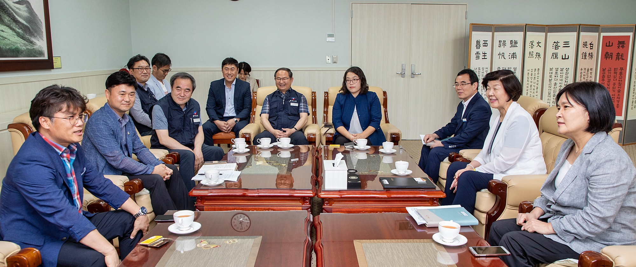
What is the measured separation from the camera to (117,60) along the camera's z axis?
187 inches

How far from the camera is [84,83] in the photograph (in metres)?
3.96

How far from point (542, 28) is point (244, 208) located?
4.66 m

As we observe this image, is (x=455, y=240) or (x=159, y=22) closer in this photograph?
(x=455, y=240)

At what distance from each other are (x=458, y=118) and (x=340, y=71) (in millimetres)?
2294

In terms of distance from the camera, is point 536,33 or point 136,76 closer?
point 136,76

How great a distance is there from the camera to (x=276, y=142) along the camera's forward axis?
322 centimetres

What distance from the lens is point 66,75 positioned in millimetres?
3668

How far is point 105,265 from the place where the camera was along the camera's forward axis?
1494 mm

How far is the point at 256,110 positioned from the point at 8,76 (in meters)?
2.16

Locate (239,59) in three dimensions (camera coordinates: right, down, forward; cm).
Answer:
(-109, -102, 525)

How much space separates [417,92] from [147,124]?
3.65m

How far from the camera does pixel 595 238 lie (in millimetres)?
1465

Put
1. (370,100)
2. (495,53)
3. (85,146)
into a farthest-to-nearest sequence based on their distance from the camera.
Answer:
(495,53) > (370,100) > (85,146)

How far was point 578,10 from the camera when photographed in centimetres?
520

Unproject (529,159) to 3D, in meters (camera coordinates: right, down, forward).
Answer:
(1.25, 0.16, 2.25)

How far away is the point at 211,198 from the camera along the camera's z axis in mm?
2100

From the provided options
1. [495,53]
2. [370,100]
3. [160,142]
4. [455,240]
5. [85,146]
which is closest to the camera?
[455,240]

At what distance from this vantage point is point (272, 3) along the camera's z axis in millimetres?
5137

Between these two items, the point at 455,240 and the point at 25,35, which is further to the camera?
the point at 25,35

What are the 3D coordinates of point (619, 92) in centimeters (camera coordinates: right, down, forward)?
(394, -54, 496)

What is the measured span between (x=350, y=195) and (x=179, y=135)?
1726 millimetres

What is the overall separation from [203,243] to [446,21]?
4.78 meters
